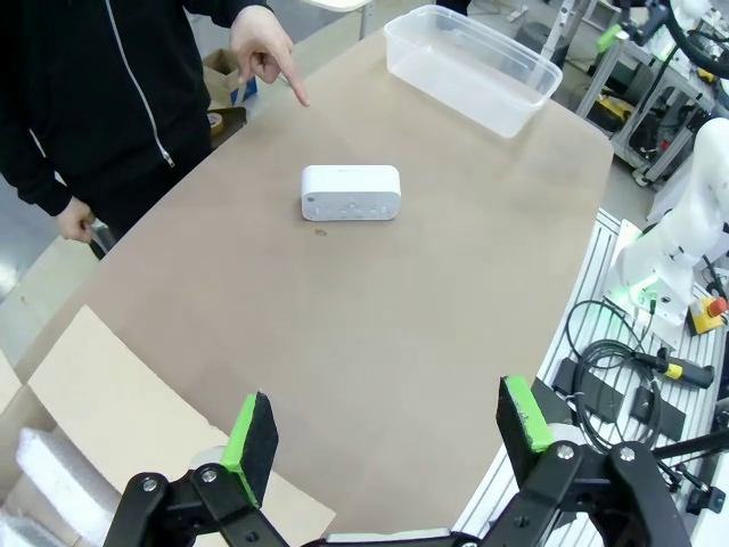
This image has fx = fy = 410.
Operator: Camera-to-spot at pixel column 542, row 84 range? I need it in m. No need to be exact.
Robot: approx. 0.72 meters
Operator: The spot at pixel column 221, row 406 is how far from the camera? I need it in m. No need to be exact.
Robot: approx. 0.46 meters
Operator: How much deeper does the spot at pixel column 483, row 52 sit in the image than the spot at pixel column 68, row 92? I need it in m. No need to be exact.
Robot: approx. 0.32 meters
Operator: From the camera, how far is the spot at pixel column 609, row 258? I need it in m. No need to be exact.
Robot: approx. 0.80 meters
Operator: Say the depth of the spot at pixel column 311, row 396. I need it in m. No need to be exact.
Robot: approx. 0.48 meters
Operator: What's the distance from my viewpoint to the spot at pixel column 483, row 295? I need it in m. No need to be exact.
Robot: approx. 0.56 meters
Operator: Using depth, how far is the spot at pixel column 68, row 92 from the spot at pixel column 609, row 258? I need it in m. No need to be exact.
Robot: approx. 1.06 meters
